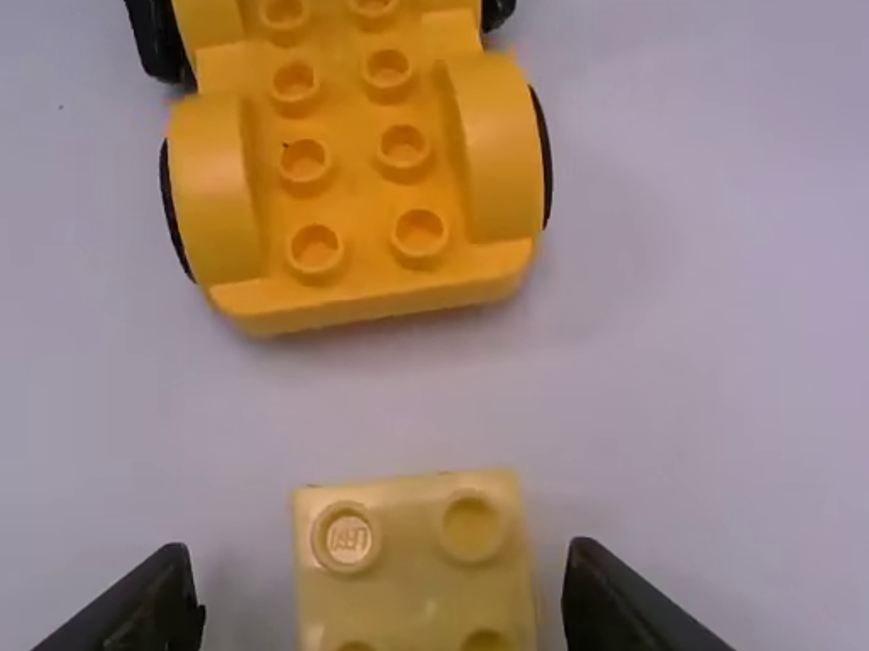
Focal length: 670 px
What is the two-direction offset between the gripper axis and the pale block @ column 412, row 573? A rough figure will do. Answer in a sentence.
In the wrist camera view, aligning the jaws with the pale block @ column 412, row 573 takes a move of 4 mm to the right and 4 mm up.
